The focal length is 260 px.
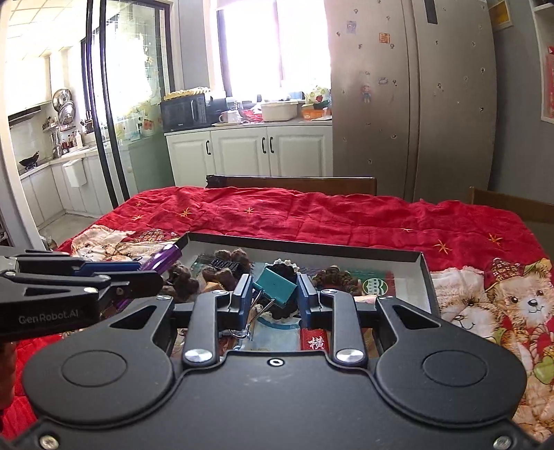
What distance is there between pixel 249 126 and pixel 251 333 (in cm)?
166.0

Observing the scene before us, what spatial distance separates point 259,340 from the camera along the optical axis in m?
0.23

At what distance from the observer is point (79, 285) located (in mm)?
109

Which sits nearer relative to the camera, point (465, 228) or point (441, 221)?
point (465, 228)

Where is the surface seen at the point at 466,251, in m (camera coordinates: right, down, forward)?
(0.284, 0.049, 0.304)

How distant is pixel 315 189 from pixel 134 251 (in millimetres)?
442

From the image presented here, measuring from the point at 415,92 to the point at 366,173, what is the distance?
0.50 m

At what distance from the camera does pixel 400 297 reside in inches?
9.89

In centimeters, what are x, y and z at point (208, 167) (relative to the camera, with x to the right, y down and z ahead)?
(-52.0, -40.1, 194.6)

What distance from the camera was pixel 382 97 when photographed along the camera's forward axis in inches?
42.10

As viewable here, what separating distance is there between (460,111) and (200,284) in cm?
135.0

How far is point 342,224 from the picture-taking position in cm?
42.3

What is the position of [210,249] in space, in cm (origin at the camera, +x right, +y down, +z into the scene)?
(-9.1, 4.4, 35.5)

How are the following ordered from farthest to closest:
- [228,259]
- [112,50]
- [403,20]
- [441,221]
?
[112,50] → [403,20] → [441,221] → [228,259]

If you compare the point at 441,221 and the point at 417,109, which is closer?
the point at 441,221

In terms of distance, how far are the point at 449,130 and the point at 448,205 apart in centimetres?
88.7

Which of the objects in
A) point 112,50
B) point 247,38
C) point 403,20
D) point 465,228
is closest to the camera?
point 465,228

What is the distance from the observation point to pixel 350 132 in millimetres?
1203

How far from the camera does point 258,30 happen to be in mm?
1776

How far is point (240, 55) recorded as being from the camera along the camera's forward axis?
6.314ft

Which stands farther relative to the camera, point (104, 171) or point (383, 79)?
point (104, 171)

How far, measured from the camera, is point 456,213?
406 millimetres

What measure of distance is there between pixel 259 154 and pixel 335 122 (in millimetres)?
708
